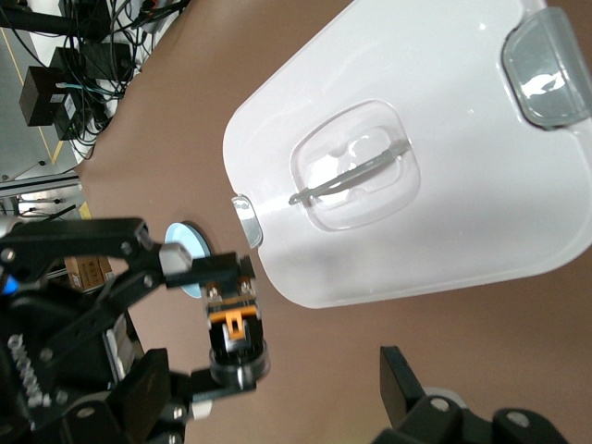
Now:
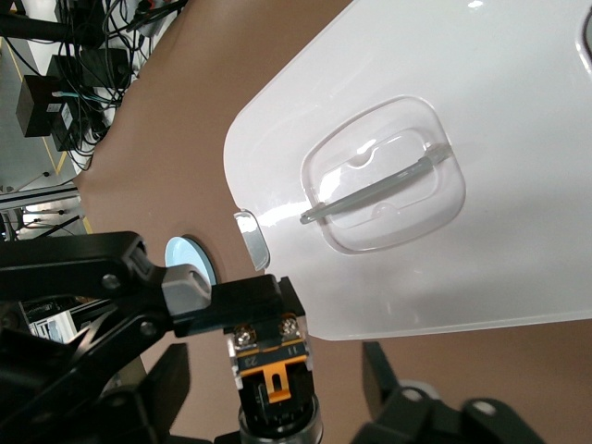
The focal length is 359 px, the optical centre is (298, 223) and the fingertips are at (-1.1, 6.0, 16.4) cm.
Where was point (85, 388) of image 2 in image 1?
[105, 318]
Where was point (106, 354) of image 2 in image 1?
[121, 297]
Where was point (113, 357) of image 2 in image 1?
[125, 299]
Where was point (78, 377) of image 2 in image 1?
[101, 311]
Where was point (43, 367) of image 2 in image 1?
[74, 306]
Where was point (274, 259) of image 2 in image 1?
[266, 238]
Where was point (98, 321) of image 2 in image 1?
[114, 277]
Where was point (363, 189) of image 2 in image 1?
[339, 175]
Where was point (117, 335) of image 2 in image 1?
[129, 285]
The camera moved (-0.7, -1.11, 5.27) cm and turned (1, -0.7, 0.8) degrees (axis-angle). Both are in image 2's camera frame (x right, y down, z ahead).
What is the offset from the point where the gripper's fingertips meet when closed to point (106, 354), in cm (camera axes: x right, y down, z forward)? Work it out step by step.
Match in image 1: (121, 297)
Lens distortion: small
With the camera's turn undone = (121, 297) rotated by (-1, 0.7, -0.8) degrees = (127, 306)
Shift in y = 306 - 354 = -48 px
Pixels from centre = 306 - 223 = 83 px
Depth = (focal length · move down - pixels from centre · move ahead) / shift = (359 · (-1.11) - 83 · 5.27) / (-48) = (-398.49 - 437.41) / (-48) = -835.9 / (-48) = 17.4 cm
Right of the camera = (x - centre x) · depth / focal length = (106 - 298) · 17.4 / 359 = -9.3 cm
Down from the camera = (y - centre y) · depth / focal length = (354 - 223) · 17.4 / 359 = 6.3 cm
From the fingertips = (right, down, depth) - fingertips = (-9.3, 6.3, 17.4) - (-1.1, 6.0, 16.4) = (-8.2, 0.3, 1.0) cm
Between the fingers? no
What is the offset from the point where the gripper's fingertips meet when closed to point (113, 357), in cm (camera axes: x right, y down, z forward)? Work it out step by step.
Match in image 1: (125, 299)
Lens distortion: small
With the camera's turn undone = (125, 299) rotated by (-1, 0.7, -0.8) degrees = (131, 307)
Shift in y = 307 - 357 = -50 px
Pixels from centre = 307 - 223 = 84 px
Depth = (focal length · move down - pixels from centre · move ahead) / shift = (359 · (-1.11) - 84 · 5.27) / (-50) = (-398.49 - 442.68) / (-50) = -841.17 / (-50) = 16.8 cm
Right of the camera = (x - centre x) · depth / focal length = (113 - 298) · 16.8 / 359 = -8.7 cm
Down from the camera = (y - centre y) · depth / focal length = (357 - 223) · 16.8 / 359 = 6.3 cm
From the fingertips = (right, down, depth) - fingertips = (-8.7, 6.3, 16.8) - (-1.1, 6.0, 16.4) = (-7.6, 0.3, 0.4) cm
Between the fingers? no
